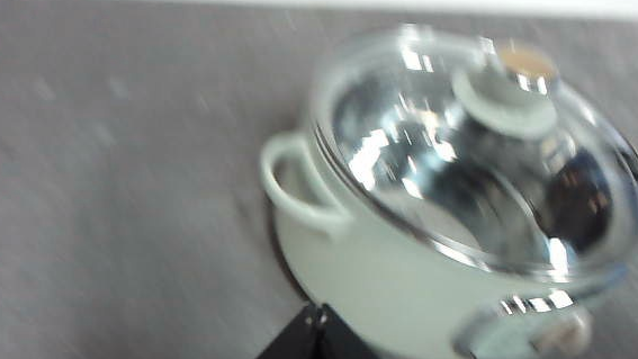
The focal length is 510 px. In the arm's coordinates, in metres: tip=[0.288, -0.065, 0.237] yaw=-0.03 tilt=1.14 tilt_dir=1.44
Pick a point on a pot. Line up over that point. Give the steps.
Pot: pixel (398, 285)
Going straight down, the gripper lands: below the image
Gap right in the image ≈ 0.075 m
Gap up in the image ≈ 0.117 m
Image right, in the arm's axes = (cos(yaw), sin(yaw)) = (cos(-0.03), sin(-0.03)) = (1.000, -0.030)
Image up, in the arm's axes = (-sin(yaw), cos(yaw)) = (0.030, 1.000)
Move = gap right × image right + gap up × image up = 0.075 × (1.000, -0.030) + 0.117 × (0.030, 1.000) = (0.079, 0.115) m
New position = tip + move = (0.288, -0.065) + (0.079, 0.115) = (0.367, 0.050) m
Length of the move = √(0.079² + 0.115²) = 0.140 m
Already lined up (within 0.02 m)? 0.140 ≥ 0.02, so no
